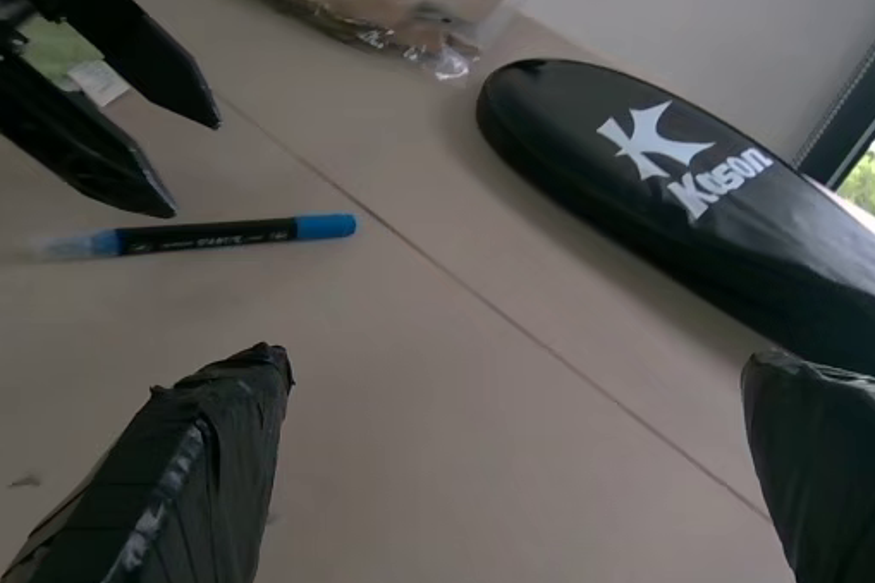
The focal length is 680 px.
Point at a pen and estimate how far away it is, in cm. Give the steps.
Position in the image: (320, 226)
Opposite edges: (40, 249), (355, 222)
Size in pixels = √((355 - 40)² + (249 - 222)²) = 316 px
Actual size ≈ 13.9 cm
Depth = focal length × actual size / size in pixels = 680 × 13.9 / 316 = 29.9 cm
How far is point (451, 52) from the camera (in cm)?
49.7
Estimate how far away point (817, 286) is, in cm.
36.5
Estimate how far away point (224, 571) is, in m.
0.074
